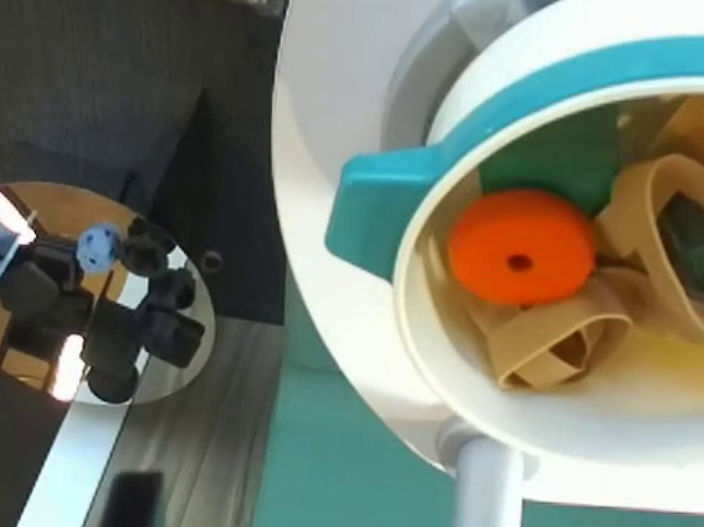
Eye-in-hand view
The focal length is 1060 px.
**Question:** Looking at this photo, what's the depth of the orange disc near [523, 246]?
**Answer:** Around 265 mm.

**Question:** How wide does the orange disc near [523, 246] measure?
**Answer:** Around 37 mm.

